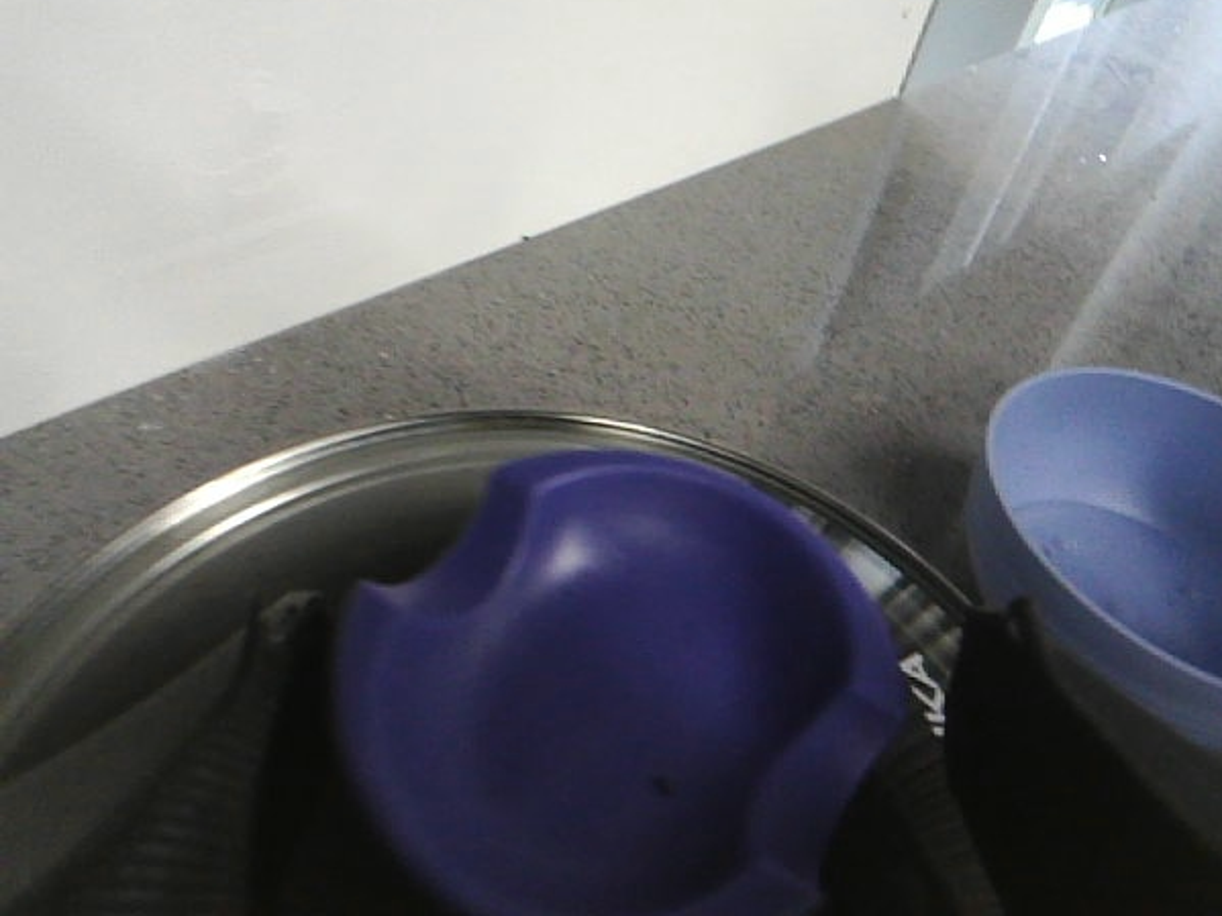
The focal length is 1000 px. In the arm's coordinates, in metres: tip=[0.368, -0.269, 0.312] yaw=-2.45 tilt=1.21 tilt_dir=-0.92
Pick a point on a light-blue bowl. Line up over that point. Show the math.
Light-blue bowl: at (1135, 506)
Spot straight below the gripper: (650, 672)
Offset right in the picture ≈ 0.218 m
Offset up in the picture ≈ 0.202 m
Picture right, in the arm's axes = (cos(yaw), sin(yaw)) = (cos(-2.45), sin(-2.45)) = (-0.770, -0.638)
Picture up, in the arm's axes = (-sin(yaw), cos(yaw)) = (0.638, -0.770)
Move = offset right × picture right + offset up × picture up = 0.218 × (-0.770, -0.638) + 0.202 × (0.638, -0.770) = (-0.039, -0.295) m
New position = tip + move = (0.368, -0.269) + (-0.039, -0.295) = (0.329, -0.564) m
Distance to move = √((-0.039)² + (-0.295)²) = 0.298 m
Lined up before moving (within 0.02 m)? 0.298 ≥ 0.02, so no
